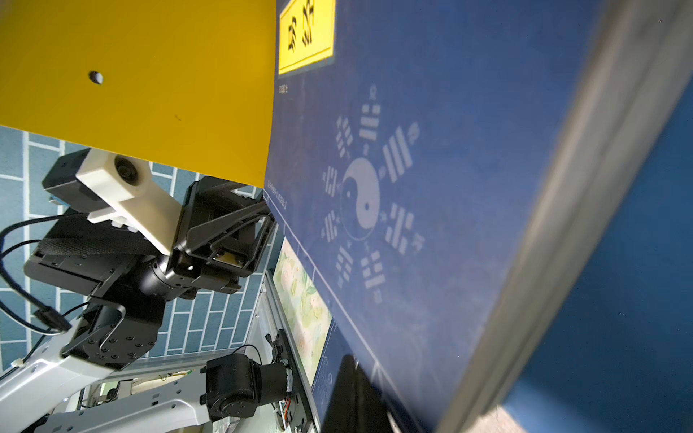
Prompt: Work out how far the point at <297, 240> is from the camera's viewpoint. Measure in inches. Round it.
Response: Estimated at 5 in.

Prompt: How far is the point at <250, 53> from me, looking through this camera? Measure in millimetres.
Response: 160 mm, roughly.

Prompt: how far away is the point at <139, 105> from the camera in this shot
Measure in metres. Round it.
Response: Looks like 0.14 m.

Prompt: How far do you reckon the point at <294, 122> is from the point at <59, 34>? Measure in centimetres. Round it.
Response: I get 12 cm.

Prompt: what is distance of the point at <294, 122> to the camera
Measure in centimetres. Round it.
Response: The camera is 13 cm from the point at <294, 122>.

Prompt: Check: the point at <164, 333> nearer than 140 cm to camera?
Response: Yep.

